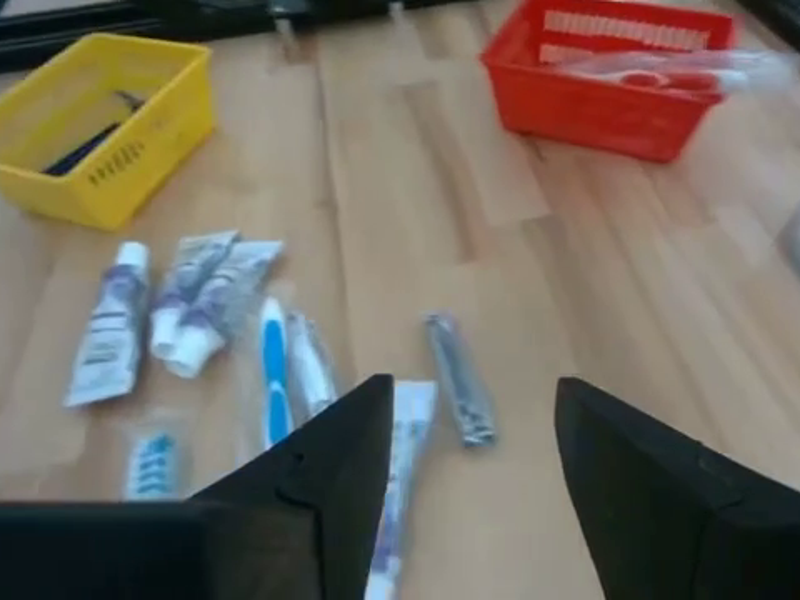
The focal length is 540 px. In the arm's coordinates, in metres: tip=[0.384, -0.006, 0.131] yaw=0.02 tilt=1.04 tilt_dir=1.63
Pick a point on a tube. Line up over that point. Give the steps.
Tube: pixel (110, 349)
Spot straight below the gripper: (487, 568)
Error right in the image ≈ -0.190 m
Error up in the image ≈ 0.104 m
Image right, in the arm's axes = (cos(yaw), sin(yaw)) = (cos(0.02), sin(0.02)) = (1.000, 0.020)
Image up, in the arm's axes = (-sin(yaw), cos(yaw)) = (-0.020, 1.000)
Move = error right * image right + error up * image up = -0.190 * (1.000, 0.020) + 0.104 * (-0.020, 1.000) = (-0.192, 0.100) m
Goal = tip + move = (0.384, -0.006) + (-0.192, 0.100) = (0.192, 0.094) m
Distance to move = sqrt((-0.192)^2 + 0.100^2) = 0.216 m
Already lined up (within 0.02 m)? 0.216 >= 0.02, so no
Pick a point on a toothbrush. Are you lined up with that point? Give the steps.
Toothbrush: pixel (274, 357)
Spot straight below the gripper: (487, 568)
Error right in the image ≈ -0.101 m
Error up in the image ≈ 0.096 m
Image right, in the arm's axes = (cos(yaw), sin(yaw)) = (cos(0.02), sin(0.02)) = (1.000, 0.020)
Image up, in the arm's axes = (-sin(yaw), cos(yaw)) = (-0.020, 1.000)
Move = error right * image right + error up * image up = -0.101 * (1.000, 0.020) + 0.096 * (-0.020, 1.000) = (-0.103, 0.094) m
Goal = tip + move = (0.384, -0.006) + (-0.103, 0.094) = (0.281, 0.088) m
Distance to move = sqrt((-0.103)^2 + 0.094^2) = 0.139 m
Lined up (within 0.02 m)? 0.139 >= 0.02, so no
